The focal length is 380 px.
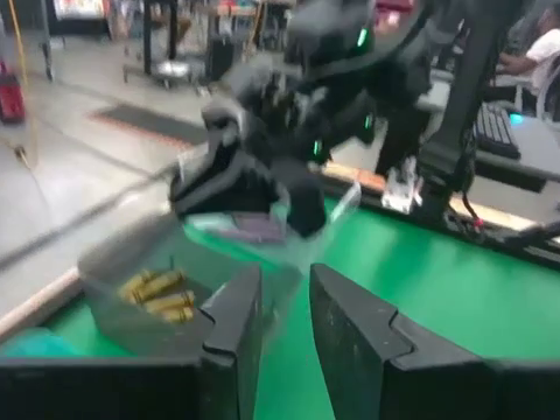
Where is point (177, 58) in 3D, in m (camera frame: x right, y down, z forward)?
(-1.265, -1.863, 4.581)

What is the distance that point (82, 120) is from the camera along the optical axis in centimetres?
301.4

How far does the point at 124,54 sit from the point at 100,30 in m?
0.600

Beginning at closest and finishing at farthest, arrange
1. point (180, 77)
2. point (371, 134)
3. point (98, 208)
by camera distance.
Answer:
1. point (371, 134)
2. point (98, 208)
3. point (180, 77)

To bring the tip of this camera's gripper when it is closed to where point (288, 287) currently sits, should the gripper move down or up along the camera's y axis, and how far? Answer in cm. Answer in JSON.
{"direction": "down", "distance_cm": 6.1}

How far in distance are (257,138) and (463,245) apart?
48.6cm

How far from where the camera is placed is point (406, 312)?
0.492 m

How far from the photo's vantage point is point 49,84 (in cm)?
363.9

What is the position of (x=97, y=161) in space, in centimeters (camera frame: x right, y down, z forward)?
(-124.5, -33.0, 248.4)

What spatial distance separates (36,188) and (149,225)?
209.1 centimetres

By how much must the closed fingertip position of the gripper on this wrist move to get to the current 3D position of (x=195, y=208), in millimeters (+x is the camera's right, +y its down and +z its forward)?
(-75, -22, 211)

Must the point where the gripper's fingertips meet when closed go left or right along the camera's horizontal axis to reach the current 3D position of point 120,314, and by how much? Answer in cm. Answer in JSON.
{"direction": "left", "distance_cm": 14.9}

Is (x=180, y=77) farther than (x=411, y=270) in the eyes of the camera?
Yes

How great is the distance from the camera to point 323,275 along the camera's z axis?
0.313ft

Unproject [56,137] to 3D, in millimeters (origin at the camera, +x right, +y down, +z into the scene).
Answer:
(-1667, -545, 2693)

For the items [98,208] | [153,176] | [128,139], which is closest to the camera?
[98,208]

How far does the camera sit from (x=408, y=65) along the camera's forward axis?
360 mm

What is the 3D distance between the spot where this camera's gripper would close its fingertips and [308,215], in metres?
0.180

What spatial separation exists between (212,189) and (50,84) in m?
4.213

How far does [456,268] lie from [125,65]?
15.676ft

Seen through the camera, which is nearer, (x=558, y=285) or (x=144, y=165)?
(x=558, y=285)

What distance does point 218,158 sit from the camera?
347mm

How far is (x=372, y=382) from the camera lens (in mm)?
64

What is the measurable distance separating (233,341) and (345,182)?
0.714m

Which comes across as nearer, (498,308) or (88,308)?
(88,308)

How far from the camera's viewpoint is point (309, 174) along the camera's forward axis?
0.281 m

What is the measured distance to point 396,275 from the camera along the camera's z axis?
0.554m
